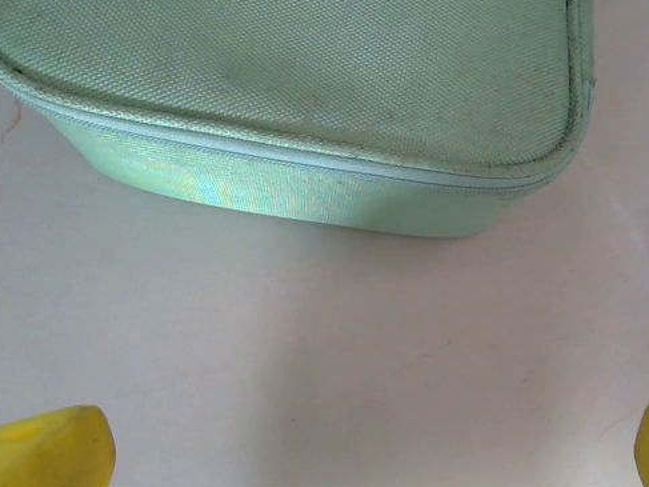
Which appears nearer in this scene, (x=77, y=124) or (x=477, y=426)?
(x=77, y=124)

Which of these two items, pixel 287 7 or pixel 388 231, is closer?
pixel 287 7

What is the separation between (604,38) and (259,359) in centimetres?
27.3

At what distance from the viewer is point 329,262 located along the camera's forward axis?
0.259 meters

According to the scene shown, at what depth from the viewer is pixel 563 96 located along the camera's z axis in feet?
0.614

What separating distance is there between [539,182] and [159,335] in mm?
177

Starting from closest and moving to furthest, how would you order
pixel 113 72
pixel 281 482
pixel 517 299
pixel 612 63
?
1. pixel 113 72
2. pixel 281 482
3. pixel 517 299
4. pixel 612 63

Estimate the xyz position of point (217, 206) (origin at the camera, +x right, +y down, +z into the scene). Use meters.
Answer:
(-0.052, -0.018, 0.261)

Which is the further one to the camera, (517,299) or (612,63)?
(612,63)

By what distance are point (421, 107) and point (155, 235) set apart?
144mm

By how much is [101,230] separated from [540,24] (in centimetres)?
21.3

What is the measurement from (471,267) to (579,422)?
0.092 meters

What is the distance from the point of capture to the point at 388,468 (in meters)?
0.238

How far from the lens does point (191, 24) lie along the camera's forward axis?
7.18 inches

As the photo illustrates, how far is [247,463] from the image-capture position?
0.235 m

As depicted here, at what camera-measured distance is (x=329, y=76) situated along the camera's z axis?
18.2cm

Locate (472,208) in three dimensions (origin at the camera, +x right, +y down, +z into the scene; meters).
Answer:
(0.061, -0.014, 0.212)

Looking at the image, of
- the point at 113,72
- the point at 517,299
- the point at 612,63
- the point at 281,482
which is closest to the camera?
the point at 113,72

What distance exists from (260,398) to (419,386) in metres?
0.074

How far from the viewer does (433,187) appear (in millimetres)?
187

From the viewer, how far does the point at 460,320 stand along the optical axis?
256mm

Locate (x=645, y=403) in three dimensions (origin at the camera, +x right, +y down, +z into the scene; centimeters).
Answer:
(16.2, 8.1, 25.2)

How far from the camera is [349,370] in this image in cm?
24.8
